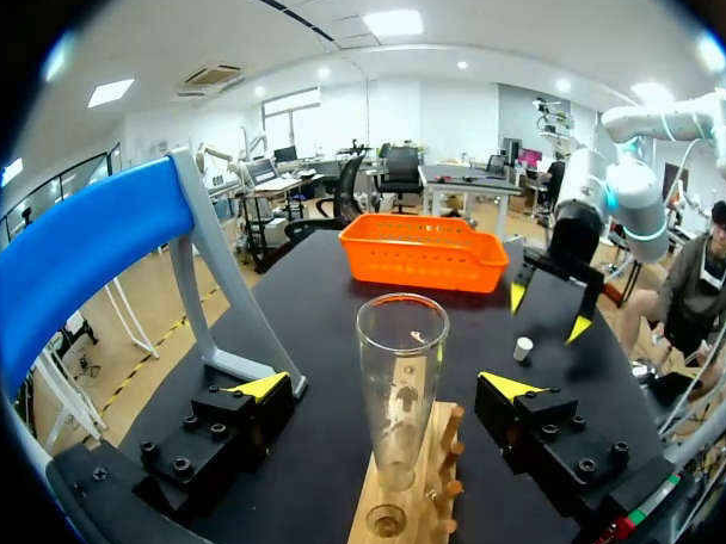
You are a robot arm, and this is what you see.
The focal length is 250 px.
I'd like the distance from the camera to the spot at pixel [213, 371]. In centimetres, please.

~28.8 cm

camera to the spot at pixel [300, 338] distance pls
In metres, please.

~0.347 m

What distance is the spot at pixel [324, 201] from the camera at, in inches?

~71.8 in

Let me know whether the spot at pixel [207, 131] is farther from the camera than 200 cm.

yes

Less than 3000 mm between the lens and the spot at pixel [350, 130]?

no

